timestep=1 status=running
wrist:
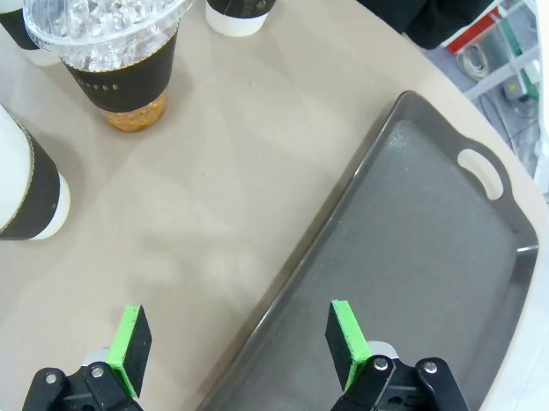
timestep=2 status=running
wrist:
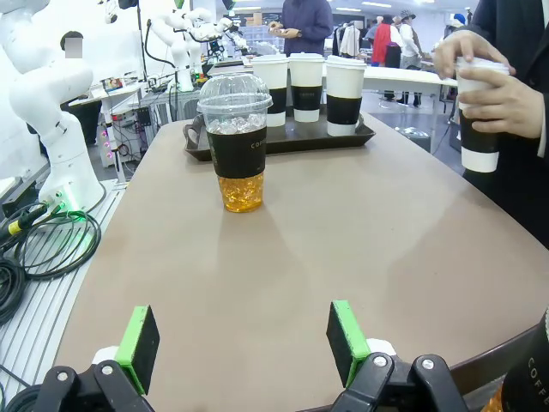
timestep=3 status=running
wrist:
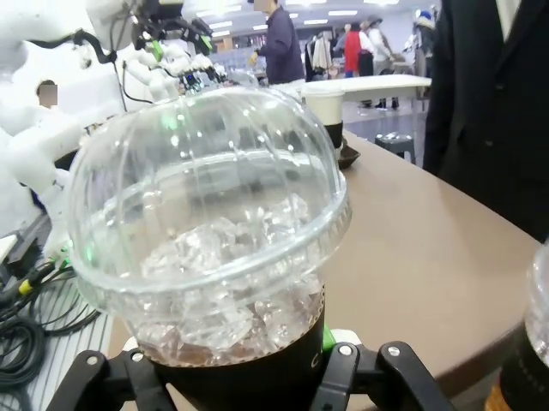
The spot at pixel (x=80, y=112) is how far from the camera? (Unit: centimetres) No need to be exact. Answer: approximately 197cm
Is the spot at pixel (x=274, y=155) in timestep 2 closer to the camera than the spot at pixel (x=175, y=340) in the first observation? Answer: no
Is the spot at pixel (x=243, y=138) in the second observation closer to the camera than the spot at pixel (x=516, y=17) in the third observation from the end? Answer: yes
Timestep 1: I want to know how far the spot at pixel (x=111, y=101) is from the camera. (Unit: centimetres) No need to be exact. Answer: approximately 18cm
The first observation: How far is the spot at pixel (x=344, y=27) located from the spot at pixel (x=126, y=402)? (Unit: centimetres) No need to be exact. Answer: approximately 38cm
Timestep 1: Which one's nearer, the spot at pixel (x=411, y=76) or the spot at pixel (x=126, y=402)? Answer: the spot at pixel (x=126, y=402)
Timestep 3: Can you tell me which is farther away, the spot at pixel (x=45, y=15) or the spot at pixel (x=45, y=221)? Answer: the spot at pixel (x=45, y=221)
